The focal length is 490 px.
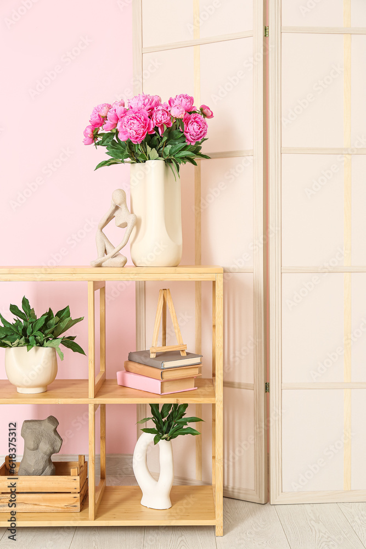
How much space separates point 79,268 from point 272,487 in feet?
3.74

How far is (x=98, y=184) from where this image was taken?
7.38 ft

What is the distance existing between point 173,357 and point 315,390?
603mm

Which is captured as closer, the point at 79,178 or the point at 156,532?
the point at 156,532

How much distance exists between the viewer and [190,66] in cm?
201

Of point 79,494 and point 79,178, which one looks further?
point 79,178

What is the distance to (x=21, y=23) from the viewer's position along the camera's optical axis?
2.23 m

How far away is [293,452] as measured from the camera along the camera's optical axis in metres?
1.93

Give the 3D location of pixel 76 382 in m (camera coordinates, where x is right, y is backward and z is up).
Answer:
(-0.43, -1.95, -0.43)

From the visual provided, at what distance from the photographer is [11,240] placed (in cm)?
226

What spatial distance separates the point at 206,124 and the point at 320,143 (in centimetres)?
49

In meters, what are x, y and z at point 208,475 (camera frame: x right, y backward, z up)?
(0.11, -2.04, -0.84)

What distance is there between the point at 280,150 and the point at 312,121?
0.56ft

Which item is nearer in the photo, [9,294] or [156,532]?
[156,532]

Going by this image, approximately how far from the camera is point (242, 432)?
197 centimetres

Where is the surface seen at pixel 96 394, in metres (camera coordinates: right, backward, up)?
(-0.31, -1.75, -0.43)

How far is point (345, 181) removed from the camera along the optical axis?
6.32ft

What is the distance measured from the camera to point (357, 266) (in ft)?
6.35

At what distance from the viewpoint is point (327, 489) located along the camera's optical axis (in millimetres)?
1931

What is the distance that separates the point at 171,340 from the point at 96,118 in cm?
95

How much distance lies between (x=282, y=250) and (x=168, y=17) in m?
1.07
